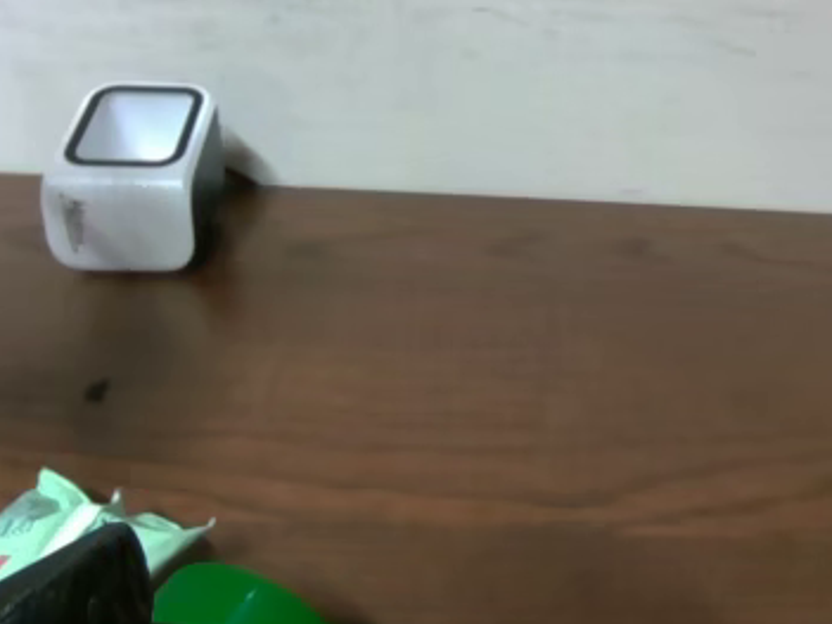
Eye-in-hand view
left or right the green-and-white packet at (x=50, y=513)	Left.
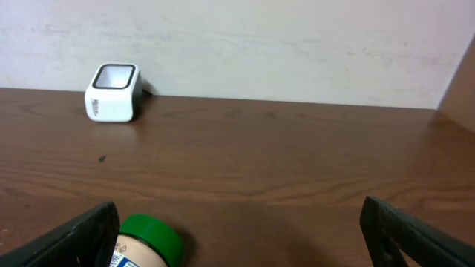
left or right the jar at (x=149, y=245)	Left.
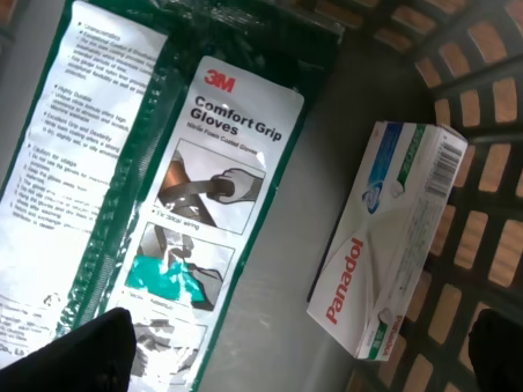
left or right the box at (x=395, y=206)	Right.
